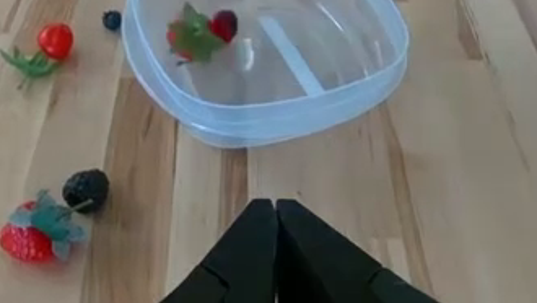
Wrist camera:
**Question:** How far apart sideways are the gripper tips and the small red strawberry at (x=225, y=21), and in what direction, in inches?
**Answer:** Left: 0.7 in

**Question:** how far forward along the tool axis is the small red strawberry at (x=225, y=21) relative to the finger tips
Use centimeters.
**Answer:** 28.4 cm

